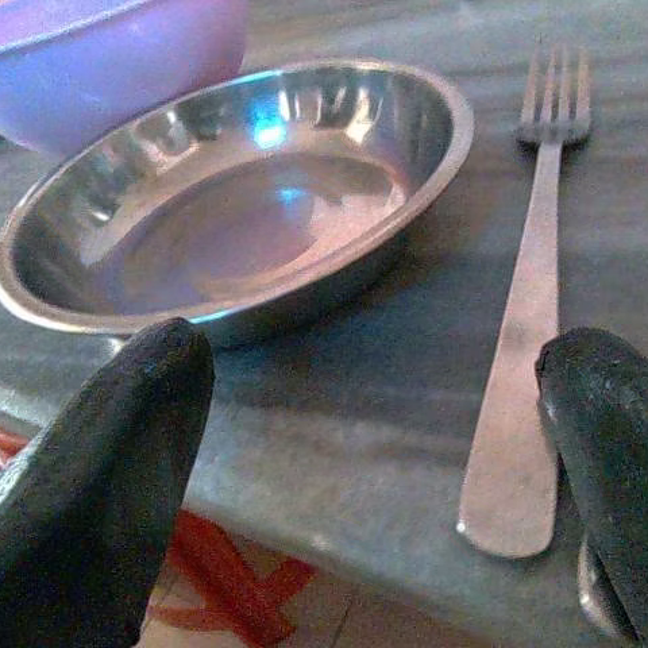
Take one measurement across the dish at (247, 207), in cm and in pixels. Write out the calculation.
True size ≈ 13.3 cm
Edges: (2, 304), (474, 119)
Size in the image = √((474 − 2)² + (304 − 119)²) = 507 px
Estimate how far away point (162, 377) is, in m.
0.08
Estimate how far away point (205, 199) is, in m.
0.21
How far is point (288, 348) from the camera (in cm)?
14.7
